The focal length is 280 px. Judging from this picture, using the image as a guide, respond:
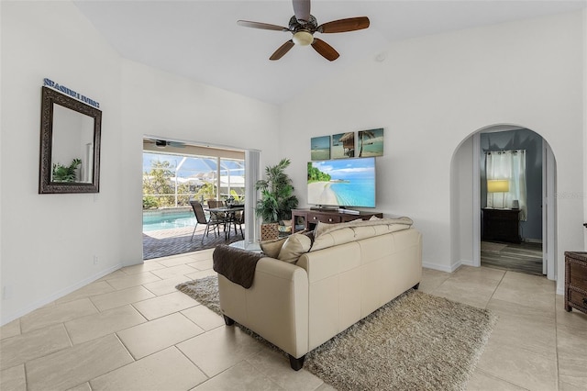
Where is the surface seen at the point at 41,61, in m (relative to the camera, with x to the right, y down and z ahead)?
(-2.52, -1.35, 2.81)

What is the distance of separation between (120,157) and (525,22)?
18.5 feet

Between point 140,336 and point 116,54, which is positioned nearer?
point 140,336

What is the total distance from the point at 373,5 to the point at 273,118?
3247mm

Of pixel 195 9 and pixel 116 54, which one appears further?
pixel 116 54

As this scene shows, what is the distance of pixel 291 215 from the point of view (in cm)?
598

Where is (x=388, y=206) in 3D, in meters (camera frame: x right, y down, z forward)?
(1.57, 0.17, 4.64)

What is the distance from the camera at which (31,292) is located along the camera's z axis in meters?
2.74

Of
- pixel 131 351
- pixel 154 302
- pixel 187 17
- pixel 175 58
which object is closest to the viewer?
pixel 131 351

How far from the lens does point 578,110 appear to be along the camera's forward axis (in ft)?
10.2

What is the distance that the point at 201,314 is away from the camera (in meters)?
2.67

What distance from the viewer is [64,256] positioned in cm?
315

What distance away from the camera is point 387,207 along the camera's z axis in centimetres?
465

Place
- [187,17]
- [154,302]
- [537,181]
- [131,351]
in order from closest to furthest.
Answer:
[131,351] < [154,302] < [187,17] < [537,181]

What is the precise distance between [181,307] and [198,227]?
235 inches

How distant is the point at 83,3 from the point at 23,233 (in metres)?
2.59

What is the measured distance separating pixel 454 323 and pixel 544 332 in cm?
69

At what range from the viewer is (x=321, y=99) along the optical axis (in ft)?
18.2

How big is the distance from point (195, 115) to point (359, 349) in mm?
4490

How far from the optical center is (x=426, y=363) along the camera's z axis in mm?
1870

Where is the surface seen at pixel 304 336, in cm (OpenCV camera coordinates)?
(7, 91, 182)

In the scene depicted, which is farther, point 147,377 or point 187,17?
point 187,17

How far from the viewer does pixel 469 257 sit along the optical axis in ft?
14.4
